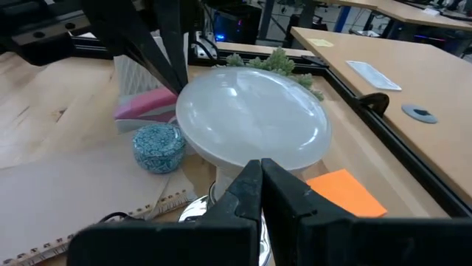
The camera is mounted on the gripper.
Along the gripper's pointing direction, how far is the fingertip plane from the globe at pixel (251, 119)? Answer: The globe at pixel (251, 119) lies ahead of the gripper tips, along the gripper axis, by 0.031 m.
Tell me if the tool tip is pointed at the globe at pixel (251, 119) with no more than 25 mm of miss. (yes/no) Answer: Yes.
